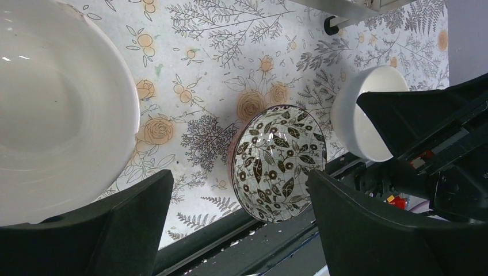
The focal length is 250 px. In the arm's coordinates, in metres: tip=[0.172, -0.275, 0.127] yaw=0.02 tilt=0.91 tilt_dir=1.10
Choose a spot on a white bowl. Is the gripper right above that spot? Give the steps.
White bowl: at (70, 103)
Going straight down, the gripper lands at: (182, 148)
Offset right in the picture ≈ -0.089 m
Offset up in the picture ≈ 0.042 m
Picture right, in the arm's axes = (cos(yaw), sin(yaw)) = (cos(0.02), sin(0.02)) = (1.000, 0.020)
Picture up, in the arm's axes = (-sin(yaw), cos(yaw)) = (-0.020, 1.000)
Move = offset right · picture right + offset up · picture up = -0.089 · (1.000, 0.020) + 0.042 · (-0.020, 1.000) = (-0.090, 0.040) m
Goal = tip + move = (0.172, -0.275) + (-0.090, 0.040) = (0.082, -0.235) m
Length of the move = √((-0.090)² + 0.040²) = 0.098 m
Lined up (within 0.02 m)? 0.098 ≥ 0.02, so no
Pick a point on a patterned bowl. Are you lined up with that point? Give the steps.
Patterned bowl: at (278, 150)
Going straight down, the gripper lands at: (182, 148)
Offset right in the picture ≈ 0.110 m
Offset up in the picture ≈ -0.008 m
Picture right, in the arm's axes = (cos(yaw), sin(yaw)) = (cos(0.02), sin(0.02)) = (1.000, 0.020)
Picture up, in the arm's axes = (-sin(yaw), cos(yaw)) = (-0.020, 1.000)
Move = offset right · picture right + offset up · picture up = 0.110 · (1.000, 0.020) + (-0.008) · (-0.020, 1.000) = (0.110, -0.006) m
Goal = tip + move = (0.172, -0.275) + (0.110, -0.006) = (0.282, -0.281) m
Length of the move = √(0.110² + (-0.006)²) = 0.110 m
Lined up (within 0.02 m)? 0.110 ≥ 0.02, so no
